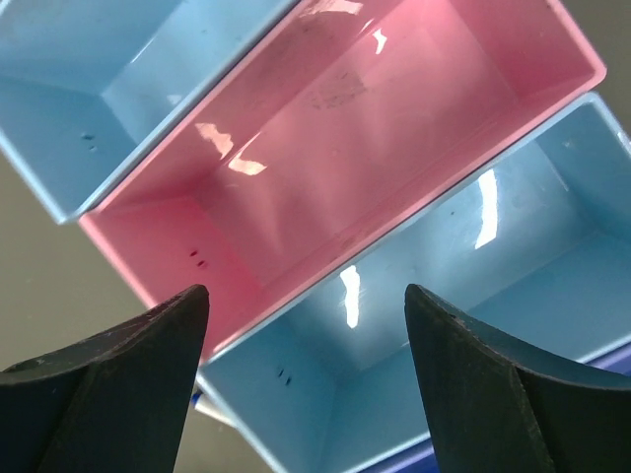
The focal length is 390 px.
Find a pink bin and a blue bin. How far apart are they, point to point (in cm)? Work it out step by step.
Pink bin: pixel (369, 103), depth ≈ 18.7 cm
Blue bin: pixel (102, 74), depth ≈ 19.3 cm
Offset across the image ≈ 13.5 cm
Depth offset = 19.3 − 18.7 = 0.6 cm
Distance = √(offset across the image² + depth offset²) = √(13.5² + 0.6²) = 13.5 cm
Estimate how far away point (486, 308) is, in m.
0.191
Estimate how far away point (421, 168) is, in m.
0.190
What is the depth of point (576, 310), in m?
0.148
